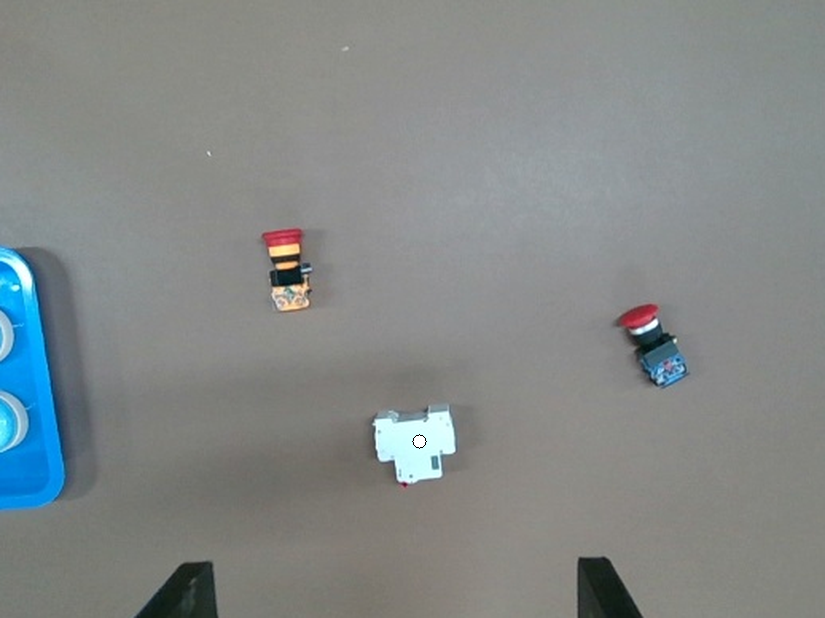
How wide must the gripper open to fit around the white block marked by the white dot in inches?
3 in.
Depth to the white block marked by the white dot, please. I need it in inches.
24 in.
